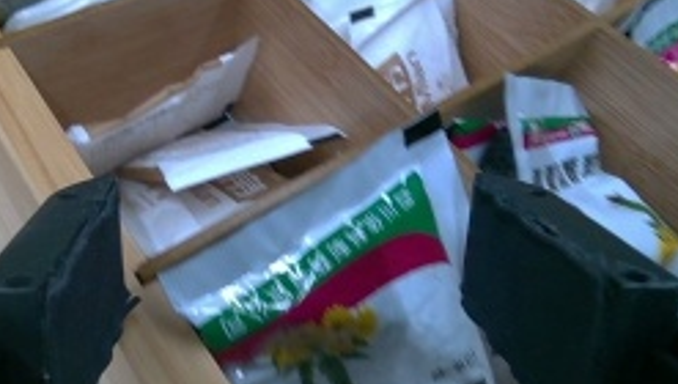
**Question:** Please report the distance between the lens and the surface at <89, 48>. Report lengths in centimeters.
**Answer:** About 14.4 cm from the camera.

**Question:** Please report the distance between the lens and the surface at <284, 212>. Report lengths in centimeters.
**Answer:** About 11.2 cm from the camera.

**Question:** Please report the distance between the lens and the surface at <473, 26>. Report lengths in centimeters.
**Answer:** About 20.1 cm from the camera.

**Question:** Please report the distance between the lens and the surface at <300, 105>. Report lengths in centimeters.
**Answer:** About 16.8 cm from the camera.

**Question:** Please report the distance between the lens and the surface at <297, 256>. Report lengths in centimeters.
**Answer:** About 11.1 cm from the camera.

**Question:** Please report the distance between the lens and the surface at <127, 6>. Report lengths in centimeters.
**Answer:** About 14.3 cm from the camera.

